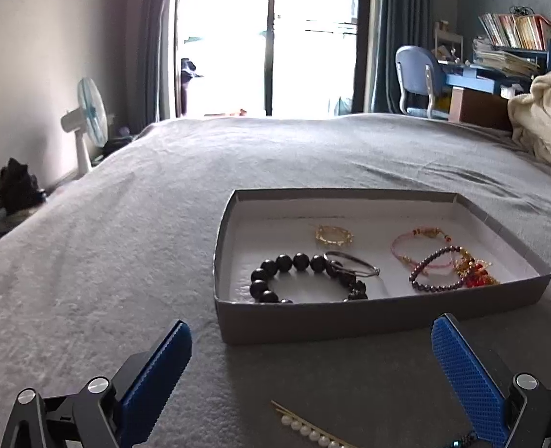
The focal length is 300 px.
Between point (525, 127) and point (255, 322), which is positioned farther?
point (525, 127)

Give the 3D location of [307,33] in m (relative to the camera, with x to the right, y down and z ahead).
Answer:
(0.230, -1.695, 2.274)

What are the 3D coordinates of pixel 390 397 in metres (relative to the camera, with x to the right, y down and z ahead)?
(0.063, 0.099, 0.141)

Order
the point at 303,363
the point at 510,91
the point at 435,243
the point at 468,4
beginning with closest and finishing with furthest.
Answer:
the point at 303,363 → the point at 435,243 → the point at 510,91 → the point at 468,4

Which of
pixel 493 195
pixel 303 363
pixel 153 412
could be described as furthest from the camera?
pixel 493 195

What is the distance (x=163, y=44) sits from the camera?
200.5 cm

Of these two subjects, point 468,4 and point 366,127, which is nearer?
point 366,127

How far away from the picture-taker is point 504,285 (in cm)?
17.4

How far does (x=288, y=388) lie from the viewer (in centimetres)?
15.2

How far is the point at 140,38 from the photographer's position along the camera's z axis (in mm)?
1888

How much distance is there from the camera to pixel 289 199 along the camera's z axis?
338mm

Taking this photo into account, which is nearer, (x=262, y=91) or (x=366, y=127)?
(x=366, y=127)

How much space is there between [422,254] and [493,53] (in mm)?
1390

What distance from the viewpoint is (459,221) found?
337 mm

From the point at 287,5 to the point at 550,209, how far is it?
2648 millimetres

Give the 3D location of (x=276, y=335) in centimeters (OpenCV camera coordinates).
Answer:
(0.0, 6.9, 17.7)

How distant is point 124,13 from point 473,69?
8.565 ft

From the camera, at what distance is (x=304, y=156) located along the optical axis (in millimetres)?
590

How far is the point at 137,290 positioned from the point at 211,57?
2.914m

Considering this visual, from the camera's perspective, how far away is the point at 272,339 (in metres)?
0.179

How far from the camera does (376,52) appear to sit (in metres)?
2.052

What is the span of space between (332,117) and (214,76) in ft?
6.926

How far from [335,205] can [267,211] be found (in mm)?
79
